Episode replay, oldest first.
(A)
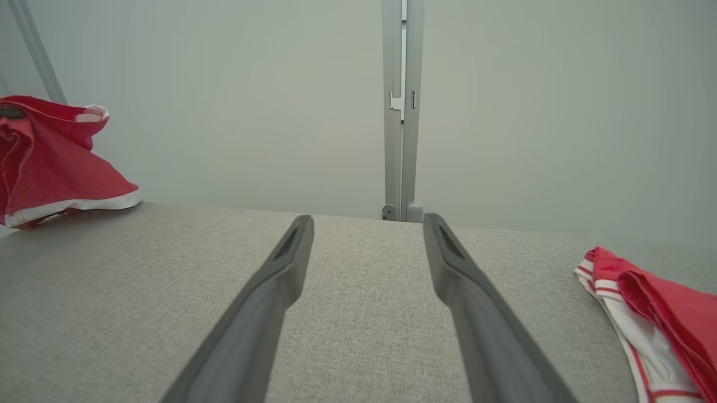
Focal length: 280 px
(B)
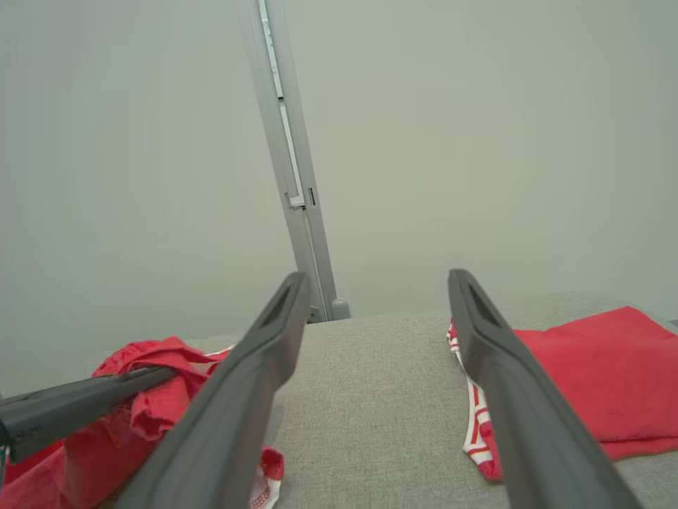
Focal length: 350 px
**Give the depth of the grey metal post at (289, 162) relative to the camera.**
around 68.0 cm

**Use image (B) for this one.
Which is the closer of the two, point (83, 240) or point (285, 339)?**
point (285, 339)

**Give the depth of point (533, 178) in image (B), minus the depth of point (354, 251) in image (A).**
35.4 cm

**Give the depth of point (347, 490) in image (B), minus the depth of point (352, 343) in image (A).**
3.7 cm

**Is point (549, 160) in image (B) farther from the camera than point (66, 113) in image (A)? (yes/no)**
yes

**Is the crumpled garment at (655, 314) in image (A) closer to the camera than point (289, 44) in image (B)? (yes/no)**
yes

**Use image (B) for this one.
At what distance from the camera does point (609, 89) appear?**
around 58.6 cm

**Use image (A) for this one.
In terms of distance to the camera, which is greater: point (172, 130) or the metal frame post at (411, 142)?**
point (172, 130)

